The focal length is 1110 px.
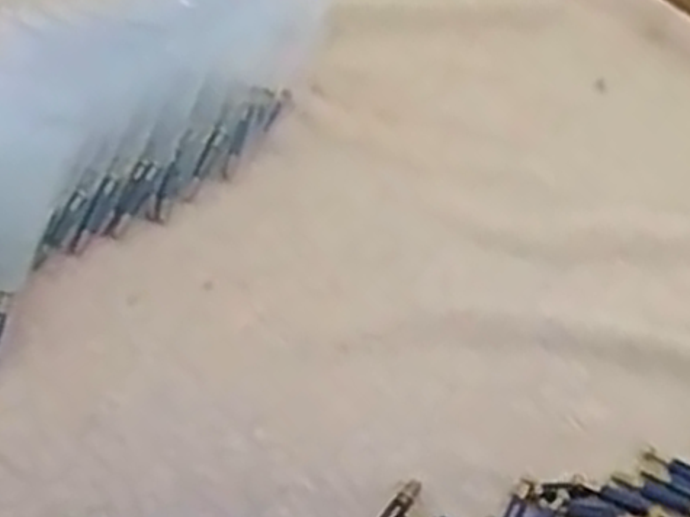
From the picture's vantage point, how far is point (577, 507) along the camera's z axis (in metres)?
0.415

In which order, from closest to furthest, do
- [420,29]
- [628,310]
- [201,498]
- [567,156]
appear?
[201,498]
[628,310]
[567,156]
[420,29]

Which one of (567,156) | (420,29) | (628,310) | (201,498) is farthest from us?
(420,29)

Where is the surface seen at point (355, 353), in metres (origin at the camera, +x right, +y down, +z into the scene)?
(0.004, 0.040, 0.466)

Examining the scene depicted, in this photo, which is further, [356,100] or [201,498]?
[356,100]

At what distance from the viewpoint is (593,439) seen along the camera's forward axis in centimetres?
44.2

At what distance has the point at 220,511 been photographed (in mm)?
405

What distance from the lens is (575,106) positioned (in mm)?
581

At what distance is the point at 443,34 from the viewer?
0.619 meters

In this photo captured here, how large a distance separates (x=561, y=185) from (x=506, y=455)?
0.161 metres

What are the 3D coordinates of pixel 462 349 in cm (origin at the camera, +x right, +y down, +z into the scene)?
(4.9, 3.8, 47.0)

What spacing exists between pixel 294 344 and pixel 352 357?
25 mm

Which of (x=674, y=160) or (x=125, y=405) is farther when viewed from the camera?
(x=674, y=160)

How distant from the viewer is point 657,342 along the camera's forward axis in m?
0.478

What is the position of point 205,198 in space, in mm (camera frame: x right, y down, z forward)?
(-66, -29, 525)

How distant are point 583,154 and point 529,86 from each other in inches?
2.21

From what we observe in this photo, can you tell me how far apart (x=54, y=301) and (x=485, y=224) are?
0.651ft

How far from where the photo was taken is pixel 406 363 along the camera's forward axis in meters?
0.464

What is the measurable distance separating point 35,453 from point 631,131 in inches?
13.18

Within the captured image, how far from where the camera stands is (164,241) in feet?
1.655

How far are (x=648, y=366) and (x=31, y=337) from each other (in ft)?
0.842

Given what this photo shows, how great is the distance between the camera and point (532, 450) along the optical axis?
43.6 centimetres

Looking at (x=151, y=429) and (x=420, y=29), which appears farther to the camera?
(x=420, y=29)
